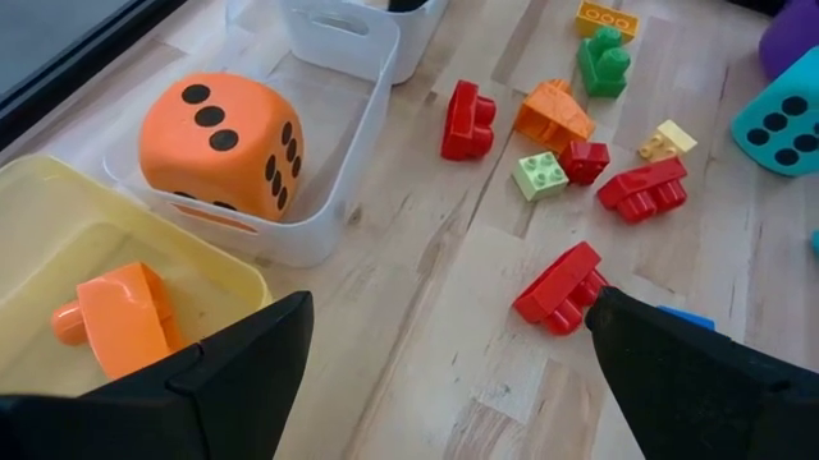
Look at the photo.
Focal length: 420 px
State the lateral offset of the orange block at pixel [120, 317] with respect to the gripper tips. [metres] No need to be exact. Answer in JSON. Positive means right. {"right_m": -0.19}
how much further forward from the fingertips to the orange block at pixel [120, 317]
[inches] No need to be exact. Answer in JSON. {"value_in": 5}
